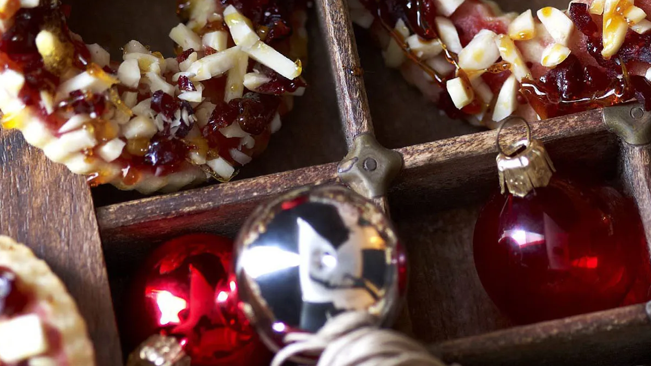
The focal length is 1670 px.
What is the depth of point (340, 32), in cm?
32.1
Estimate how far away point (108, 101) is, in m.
0.304
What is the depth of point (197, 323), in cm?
30.0
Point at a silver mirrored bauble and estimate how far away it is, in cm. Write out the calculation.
Pixel: (318, 261)
Endpoints: (237, 279), (401, 245)
Size in pixels = sqrt((401 - 237)^2 + (279 - 245)^2) = 167 px
Physical size: about 2.8 cm
Distance = focal length * physical size / size in pixels = 1670 * 2.8 / 167 = 28.0 cm
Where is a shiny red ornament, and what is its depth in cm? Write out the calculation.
Pixel: (562, 251)
Endpoints: (473, 251), (648, 255)
Size in pixels = sqrt((648 - 473)^2 + (255 - 251)^2) = 175 px
Physical size: about 3.2 cm
Distance = focal length * physical size / size in pixels = 1670 * 3.2 / 175 = 30.5 cm
